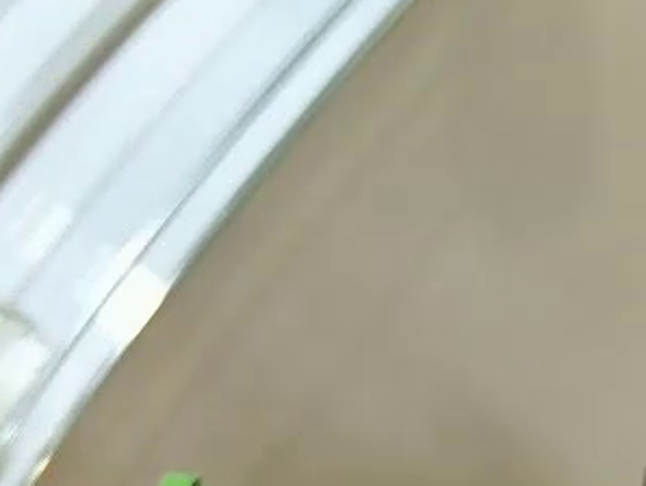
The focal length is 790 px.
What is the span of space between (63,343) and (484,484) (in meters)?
0.14

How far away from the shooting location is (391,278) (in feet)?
0.85

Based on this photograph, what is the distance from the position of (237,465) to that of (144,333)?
2.04 inches

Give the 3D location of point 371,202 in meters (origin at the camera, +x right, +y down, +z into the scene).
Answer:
(0.016, -0.013, 0.262)

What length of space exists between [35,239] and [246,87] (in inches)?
3.41

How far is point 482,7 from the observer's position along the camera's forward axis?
0.907 ft

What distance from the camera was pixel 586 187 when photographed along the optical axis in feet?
0.87

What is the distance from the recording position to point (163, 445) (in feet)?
0.81

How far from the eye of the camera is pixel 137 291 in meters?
0.25

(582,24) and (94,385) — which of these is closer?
(94,385)

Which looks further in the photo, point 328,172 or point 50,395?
point 328,172

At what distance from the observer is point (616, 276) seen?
260 millimetres

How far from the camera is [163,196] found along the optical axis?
25.6 centimetres

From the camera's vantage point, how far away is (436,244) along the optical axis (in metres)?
0.26

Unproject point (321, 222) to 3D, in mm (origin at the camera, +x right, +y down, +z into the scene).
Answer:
(-1, -7, 261)

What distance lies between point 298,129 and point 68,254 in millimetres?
87

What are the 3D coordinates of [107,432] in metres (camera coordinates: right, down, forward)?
(-0.071, 0.061, 0.247)

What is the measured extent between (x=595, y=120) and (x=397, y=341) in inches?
4.22

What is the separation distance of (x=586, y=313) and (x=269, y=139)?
0.400 ft

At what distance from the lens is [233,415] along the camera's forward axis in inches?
9.79
